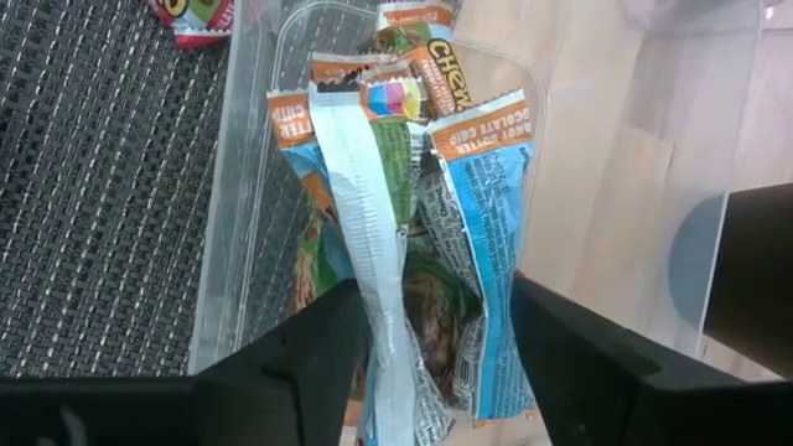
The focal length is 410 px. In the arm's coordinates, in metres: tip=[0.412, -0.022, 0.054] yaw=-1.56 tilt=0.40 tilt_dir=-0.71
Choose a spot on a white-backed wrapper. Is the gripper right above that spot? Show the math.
White-backed wrapper: pixel (371, 259)
Where the gripper would land: (411, 276)
Offset right in the picture ≈ -0.019 m
Offset up in the picture ≈ 0.010 m
Picture right, in the arm's axes = (cos(yaw), sin(yaw)) = (cos(-1.56), sin(-1.56)) = (0.011, -1.000)
Picture up, in the arm's axes = (-sin(yaw), cos(yaw)) = (1.000, 0.011)
Move = offset right · picture right + offset up · picture up = -0.019 · (0.011, -1.000) + 0.010 · (1.000, 0.011) = (0.010, 0.019) m
Target = tip + move = (0.412, -0.022) + (0.010, 0.019) = (0.422, -0.003) m
Length of the move = √(0.010² + 0.019²) = 0.021 m
Lined up (within 0.02 m)? 0.021 ≥ 0.02, so no
